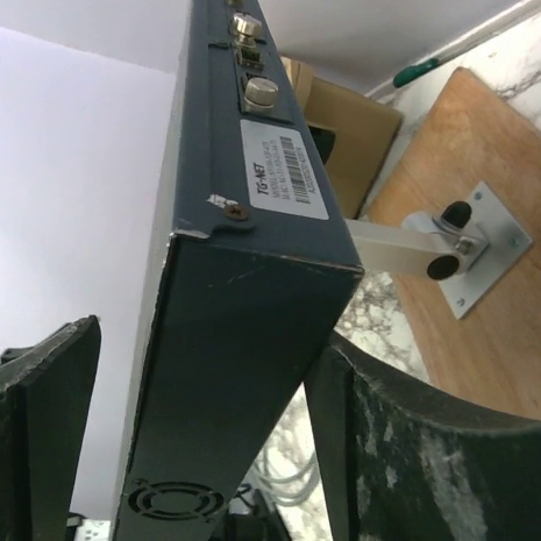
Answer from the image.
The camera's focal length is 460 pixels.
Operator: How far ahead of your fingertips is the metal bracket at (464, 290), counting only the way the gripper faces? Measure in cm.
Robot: 17.8 cm.
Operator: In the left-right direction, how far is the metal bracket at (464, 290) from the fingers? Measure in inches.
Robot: Right: 9.6 in.
